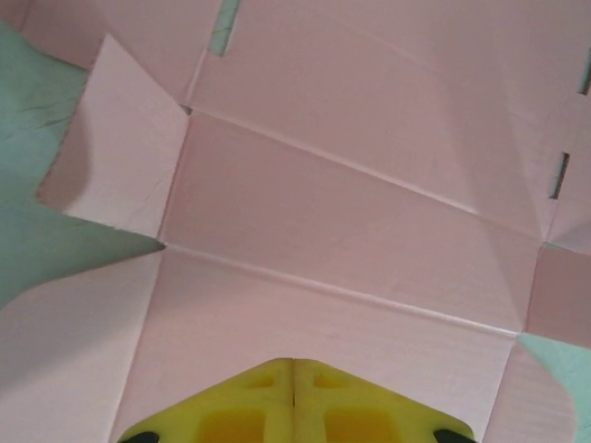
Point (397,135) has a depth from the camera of 6.1 inches.
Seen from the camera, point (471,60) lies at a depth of 6.4 inches.
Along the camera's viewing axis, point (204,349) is 5.3 inches out.
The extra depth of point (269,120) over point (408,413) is 2.7 inches.
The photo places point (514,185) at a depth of 6.9 inches.
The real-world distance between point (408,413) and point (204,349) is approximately 3.2 inches.
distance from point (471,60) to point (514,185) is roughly 2.0 inches
